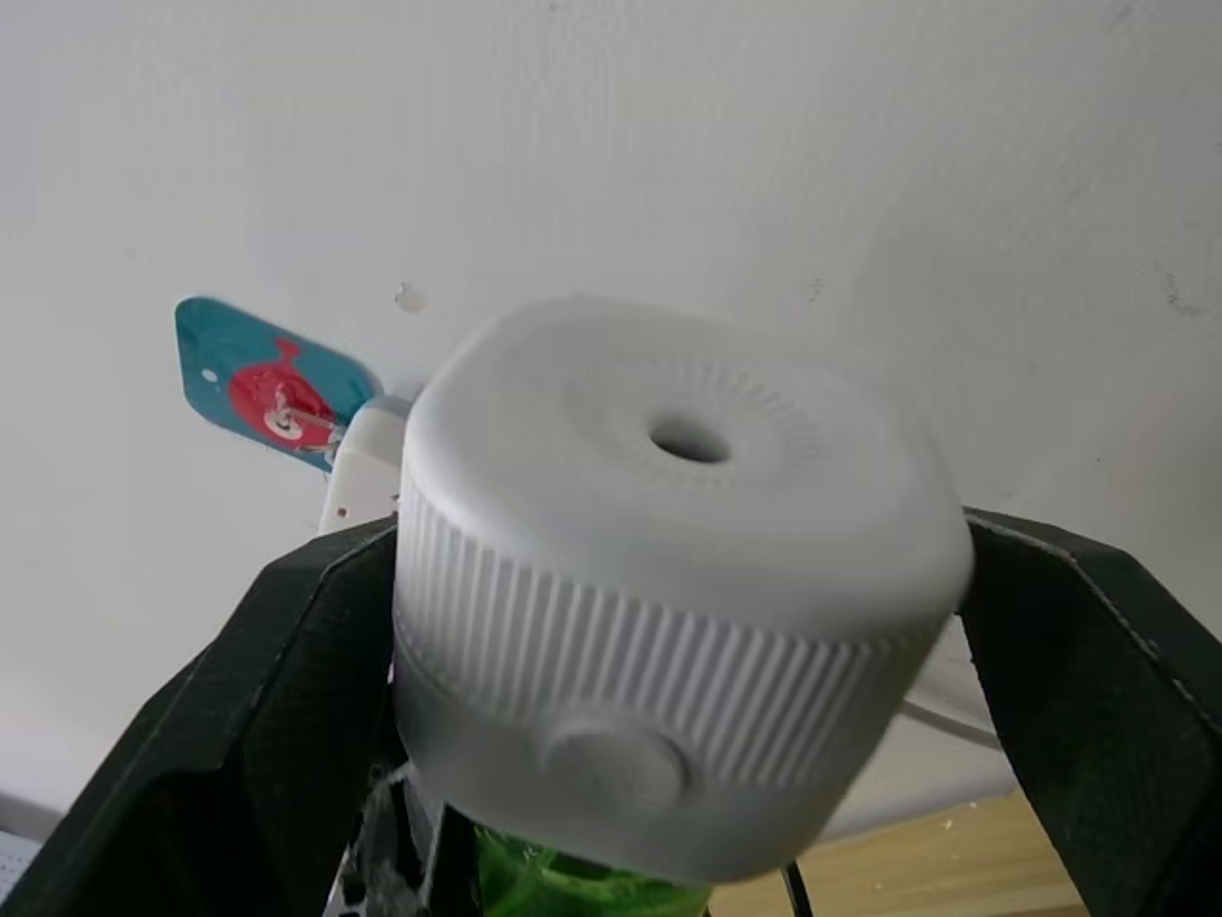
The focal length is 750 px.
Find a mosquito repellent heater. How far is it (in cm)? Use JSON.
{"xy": [680, 577], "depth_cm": 6.4}
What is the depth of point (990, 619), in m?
0.08
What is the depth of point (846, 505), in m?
0.07
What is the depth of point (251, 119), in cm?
21.6
